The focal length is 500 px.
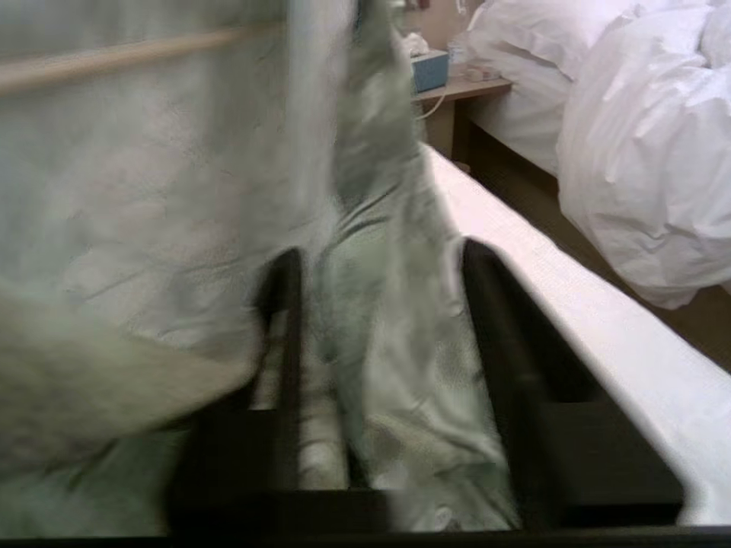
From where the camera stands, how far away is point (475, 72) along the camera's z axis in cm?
152.0

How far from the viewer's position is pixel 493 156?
5.336ft

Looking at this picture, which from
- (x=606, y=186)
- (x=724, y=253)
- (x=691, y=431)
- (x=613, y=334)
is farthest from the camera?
(x=606, y=186)

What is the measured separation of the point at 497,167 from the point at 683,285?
83.2 centimetres

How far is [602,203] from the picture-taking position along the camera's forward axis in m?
0.977

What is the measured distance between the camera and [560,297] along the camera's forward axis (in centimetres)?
56.2

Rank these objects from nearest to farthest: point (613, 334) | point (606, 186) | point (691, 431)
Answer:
1. point (691, 431)
2. point (613, 334)
3. point (606, 186)

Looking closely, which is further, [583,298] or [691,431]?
[583,298]

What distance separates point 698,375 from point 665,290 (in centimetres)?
52.0

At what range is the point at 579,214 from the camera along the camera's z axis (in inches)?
41.06

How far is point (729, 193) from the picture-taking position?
77.8 cm

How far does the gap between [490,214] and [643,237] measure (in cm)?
37.7

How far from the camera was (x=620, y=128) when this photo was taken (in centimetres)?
93.4

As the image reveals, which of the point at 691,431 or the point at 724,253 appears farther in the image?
the point at 724,253

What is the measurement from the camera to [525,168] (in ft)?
4.896

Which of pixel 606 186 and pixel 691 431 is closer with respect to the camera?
pixel 691 431

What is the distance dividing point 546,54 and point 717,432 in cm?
105.7

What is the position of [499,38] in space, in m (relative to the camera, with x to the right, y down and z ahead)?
(0.367, -0.652, 1.394)

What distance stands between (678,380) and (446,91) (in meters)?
1.166

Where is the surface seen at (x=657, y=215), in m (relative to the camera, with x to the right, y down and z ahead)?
(0.507, -0.103, 0.888)

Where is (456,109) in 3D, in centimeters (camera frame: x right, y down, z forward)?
(29.1, -52.9, 162.1)

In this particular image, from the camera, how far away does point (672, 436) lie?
414 mm

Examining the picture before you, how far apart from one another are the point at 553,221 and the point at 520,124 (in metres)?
0.289
